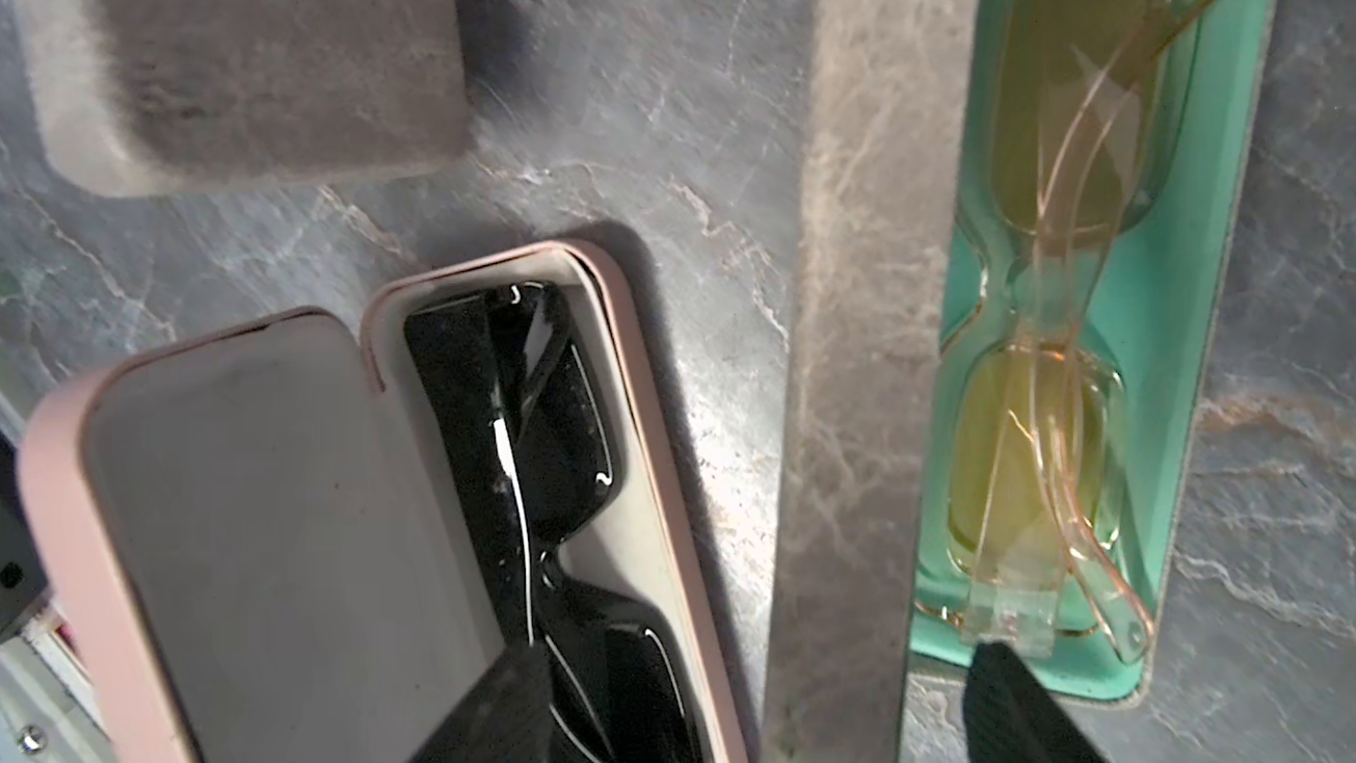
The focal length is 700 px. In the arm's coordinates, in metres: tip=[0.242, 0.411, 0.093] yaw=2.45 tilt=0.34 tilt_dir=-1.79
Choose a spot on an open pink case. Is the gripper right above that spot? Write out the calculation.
Open pink case: at (56, 508)
Going straight down, the gripper lands at: (752, 691)
Error right in the picture ≈ -0.109 m
Error up in the picture ≈ 0.016 m
Picture right, in the arm's axes = (cos(yaw), sin(yaw)) = (cos(2.45), sin(2.45)) = (-0.770, 0.638)
Picture up, in the arm's axes = (-sin(yaw), cos(yaw)) = (-0.638, -0.770)
Move = error right × picture right + error up × picture up = -0.109 × (-0.770, 0.638) + 0.016 × (-0.638, -0.770) = (0.074, -0.082) m
New position = tip + move = (0.242, 0.411) + (0.074, -0.082) = (0.316, 0.329) m
Length of the move = √(0.074² + (-0.082)²) = 0.110 m
Lined up (within 0.02 m)? 0.110 ≥ 0.02, so no
